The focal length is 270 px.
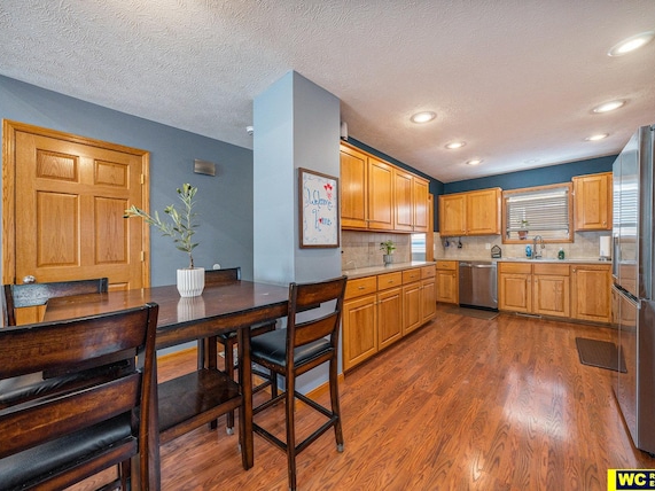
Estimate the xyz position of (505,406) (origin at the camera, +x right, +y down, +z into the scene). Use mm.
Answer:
(1296, 1178, 2027)

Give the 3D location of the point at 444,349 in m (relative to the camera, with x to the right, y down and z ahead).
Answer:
(1.31, 1.17, 3.11)

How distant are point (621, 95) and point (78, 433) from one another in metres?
4.21

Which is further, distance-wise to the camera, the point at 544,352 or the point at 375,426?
the point at 544,352

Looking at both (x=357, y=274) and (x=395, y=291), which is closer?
(x=357, y=274)

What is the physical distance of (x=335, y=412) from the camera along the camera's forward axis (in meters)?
1.60

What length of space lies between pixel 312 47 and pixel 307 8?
298 millimetres

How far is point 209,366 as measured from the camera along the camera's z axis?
1.76 metres

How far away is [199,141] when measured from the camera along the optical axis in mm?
3168

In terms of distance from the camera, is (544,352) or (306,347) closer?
(306,347)

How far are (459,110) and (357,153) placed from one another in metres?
1.06

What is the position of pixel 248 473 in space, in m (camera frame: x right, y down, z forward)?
(-0.43, 1.22, 1.46)

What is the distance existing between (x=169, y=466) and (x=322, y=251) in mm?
1650

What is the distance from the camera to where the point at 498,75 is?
2.14 m

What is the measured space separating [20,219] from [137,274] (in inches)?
36.8

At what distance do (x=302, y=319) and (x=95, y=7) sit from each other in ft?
7.37

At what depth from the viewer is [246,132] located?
3.16 meters

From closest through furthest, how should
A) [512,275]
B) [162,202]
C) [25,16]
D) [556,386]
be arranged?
[25,16]
[556,386]
[162,202]
[512,275]

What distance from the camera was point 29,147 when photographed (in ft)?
7.02

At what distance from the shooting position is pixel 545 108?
105 inches

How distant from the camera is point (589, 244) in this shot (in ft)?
14.5

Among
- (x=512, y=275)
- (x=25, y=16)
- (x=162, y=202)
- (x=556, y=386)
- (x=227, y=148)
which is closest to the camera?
(x=25, y=16)

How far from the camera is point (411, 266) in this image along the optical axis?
351 cm
